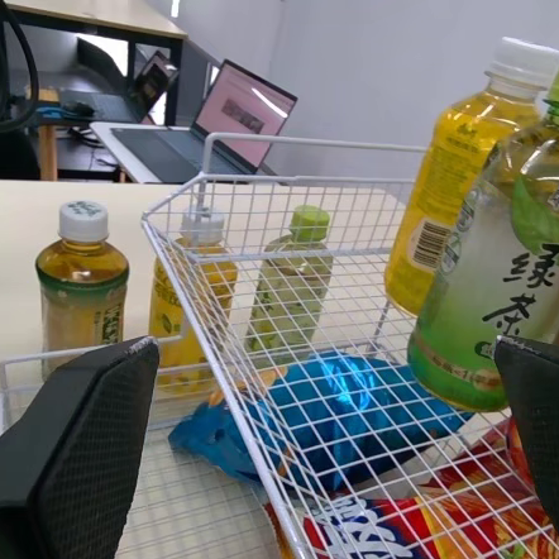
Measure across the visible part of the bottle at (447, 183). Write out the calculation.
True size ≈ 14.3 cm
Endpoints: (386, 283), (534, 45)
Apparent size = sqrt((534 - 386)^2 + (283 - 45)^2) = 280 px
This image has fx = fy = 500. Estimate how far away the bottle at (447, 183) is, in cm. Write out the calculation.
Distance = focal length * true size / apparent size = 500 * 14.3 / 280 = 25.5 cm
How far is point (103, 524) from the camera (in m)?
0.073
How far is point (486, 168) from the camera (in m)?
0.201
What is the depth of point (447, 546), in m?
0.233
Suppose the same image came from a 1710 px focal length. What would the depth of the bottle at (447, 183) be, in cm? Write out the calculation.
Distance = focal length * true size / apparent size = 1710 * 14.3 / 280 = 87.3 cm
